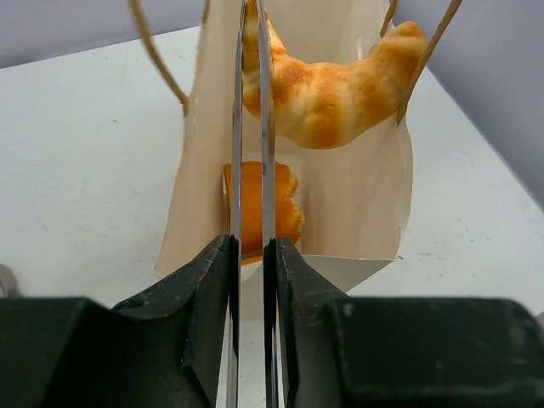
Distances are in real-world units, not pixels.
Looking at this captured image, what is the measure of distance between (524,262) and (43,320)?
0.642 m

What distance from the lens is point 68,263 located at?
44.3 cm

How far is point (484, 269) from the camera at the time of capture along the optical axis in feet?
1.636

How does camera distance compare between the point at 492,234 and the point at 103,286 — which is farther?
the point at 492,234

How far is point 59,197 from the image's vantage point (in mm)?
478

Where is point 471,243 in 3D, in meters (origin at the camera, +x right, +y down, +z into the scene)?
(0.320, 0.056, 0.514)

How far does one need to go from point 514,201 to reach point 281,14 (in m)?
0.500

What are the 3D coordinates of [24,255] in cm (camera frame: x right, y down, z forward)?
(-32.3, 6.4, 44.1)

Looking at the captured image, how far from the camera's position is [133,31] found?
24.14 inches

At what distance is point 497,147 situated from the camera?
0.613 metres

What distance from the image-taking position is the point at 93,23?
22.41 inches

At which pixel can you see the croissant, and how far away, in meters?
(331, 93), 0.188 meters

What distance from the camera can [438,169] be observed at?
56.2 cm

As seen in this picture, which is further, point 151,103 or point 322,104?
point 151,103

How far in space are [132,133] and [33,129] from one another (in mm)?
151

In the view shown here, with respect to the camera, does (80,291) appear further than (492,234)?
No

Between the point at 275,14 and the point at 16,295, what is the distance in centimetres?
44.6

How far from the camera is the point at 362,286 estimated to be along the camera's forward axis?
47.2cm
